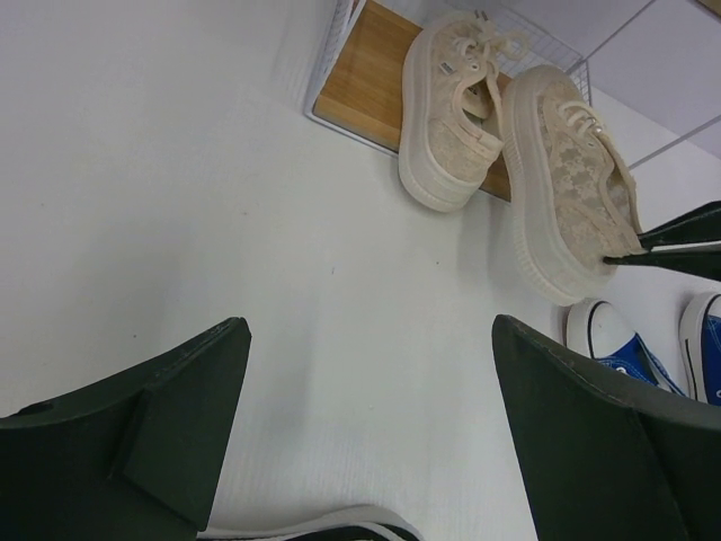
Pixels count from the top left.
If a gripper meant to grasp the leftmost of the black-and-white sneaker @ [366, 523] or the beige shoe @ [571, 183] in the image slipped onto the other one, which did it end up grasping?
the beige shoe
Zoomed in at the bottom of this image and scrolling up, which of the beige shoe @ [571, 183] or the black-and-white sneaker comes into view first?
the black-and-white sneaker
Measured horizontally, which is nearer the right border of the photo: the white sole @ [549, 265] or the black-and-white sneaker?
the white sole
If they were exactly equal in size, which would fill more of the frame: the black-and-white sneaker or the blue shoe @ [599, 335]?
the black-and-white sneaker
